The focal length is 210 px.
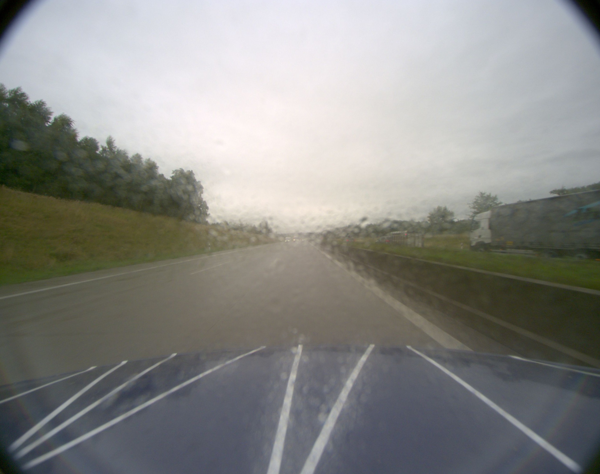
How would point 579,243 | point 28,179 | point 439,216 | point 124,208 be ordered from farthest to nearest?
point 439,216
point 124,208
point 28,179
point 579,243

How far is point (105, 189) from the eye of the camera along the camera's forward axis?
36463 mm

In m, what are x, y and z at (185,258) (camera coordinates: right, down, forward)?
(-10.77, 1.81, 19.70)

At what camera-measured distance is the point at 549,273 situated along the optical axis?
4.15 m

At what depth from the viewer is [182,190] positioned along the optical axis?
57.7m

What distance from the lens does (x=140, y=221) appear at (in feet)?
93.2

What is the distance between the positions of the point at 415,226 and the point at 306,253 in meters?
72.7

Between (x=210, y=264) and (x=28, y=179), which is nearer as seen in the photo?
(x=210, y=264)

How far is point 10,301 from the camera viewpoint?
21.3 feet

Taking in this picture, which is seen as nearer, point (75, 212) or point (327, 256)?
point (327, 256)

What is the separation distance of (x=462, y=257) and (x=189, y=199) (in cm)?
6593

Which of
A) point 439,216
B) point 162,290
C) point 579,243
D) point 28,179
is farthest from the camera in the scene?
point 439,216

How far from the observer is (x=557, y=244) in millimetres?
12352

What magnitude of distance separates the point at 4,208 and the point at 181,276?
64.4 feet

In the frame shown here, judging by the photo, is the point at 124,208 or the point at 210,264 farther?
the point at 124,208

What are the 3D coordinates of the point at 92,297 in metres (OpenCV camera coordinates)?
(-6.63, 1.83, 6.68)

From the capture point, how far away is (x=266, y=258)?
683 inches

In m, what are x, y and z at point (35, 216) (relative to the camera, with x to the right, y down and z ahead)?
(-21.91, -1.92, 17.39)

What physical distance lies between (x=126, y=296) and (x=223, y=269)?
5.08 metres

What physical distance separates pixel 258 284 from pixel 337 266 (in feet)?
15.6

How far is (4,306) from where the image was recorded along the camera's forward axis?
19.7 ft

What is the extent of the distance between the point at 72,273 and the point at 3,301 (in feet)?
18.2

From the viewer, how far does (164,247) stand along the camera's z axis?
79.0 feet
